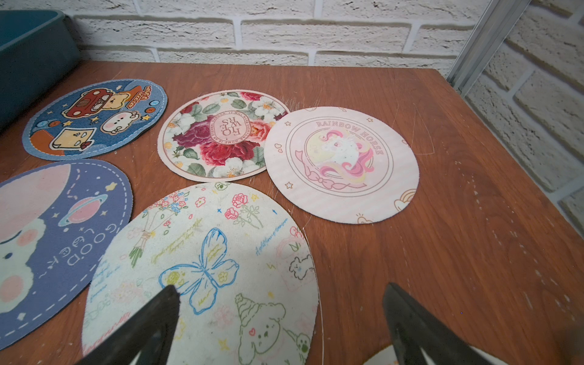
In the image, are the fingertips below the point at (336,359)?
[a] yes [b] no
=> b
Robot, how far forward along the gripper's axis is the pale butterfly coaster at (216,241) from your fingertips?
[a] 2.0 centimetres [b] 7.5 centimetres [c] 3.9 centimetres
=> b
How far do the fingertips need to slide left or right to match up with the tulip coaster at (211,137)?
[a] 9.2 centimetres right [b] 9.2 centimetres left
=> b
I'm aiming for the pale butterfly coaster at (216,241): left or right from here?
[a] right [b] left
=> b
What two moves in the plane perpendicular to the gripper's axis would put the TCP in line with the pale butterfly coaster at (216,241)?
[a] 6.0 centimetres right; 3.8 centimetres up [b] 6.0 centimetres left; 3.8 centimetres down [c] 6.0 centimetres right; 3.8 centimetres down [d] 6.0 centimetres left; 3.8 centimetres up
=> b
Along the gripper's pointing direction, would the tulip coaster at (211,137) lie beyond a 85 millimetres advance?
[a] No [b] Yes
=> b
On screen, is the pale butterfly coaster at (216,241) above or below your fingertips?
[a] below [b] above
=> b
